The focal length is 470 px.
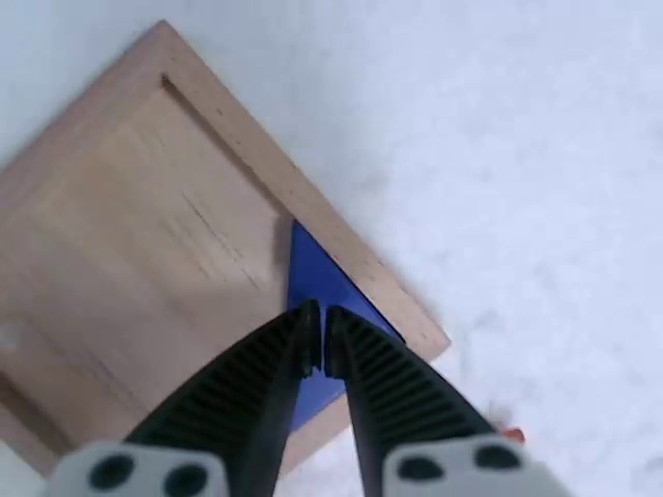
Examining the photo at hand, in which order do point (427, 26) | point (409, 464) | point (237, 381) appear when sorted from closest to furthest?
point (409, 464) → point (237, 381) → point (427, 26)

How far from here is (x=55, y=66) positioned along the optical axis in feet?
0.460

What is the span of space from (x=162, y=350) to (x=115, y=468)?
3.33 inches

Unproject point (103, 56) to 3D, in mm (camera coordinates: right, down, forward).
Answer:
(-72, -58, 140)

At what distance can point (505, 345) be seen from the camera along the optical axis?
0.158 m

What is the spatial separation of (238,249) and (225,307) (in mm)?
20

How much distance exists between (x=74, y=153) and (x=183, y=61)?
0.144 ft

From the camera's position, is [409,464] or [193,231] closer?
[409,464]

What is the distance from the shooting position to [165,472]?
2.78 inches

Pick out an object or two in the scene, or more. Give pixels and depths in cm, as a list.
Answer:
- square wooden tray (136, 238): 14.8 cm

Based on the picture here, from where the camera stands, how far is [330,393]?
154 millimetres

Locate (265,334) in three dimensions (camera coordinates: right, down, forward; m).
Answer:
(-0.019, 0.021, 0.112)

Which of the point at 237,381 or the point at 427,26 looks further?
the point at 427,26

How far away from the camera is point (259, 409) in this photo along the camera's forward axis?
8.9cm

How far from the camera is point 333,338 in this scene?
118 mm

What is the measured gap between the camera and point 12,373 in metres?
0.153

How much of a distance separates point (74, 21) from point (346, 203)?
0.097 meters

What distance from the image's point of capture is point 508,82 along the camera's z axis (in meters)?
0.144
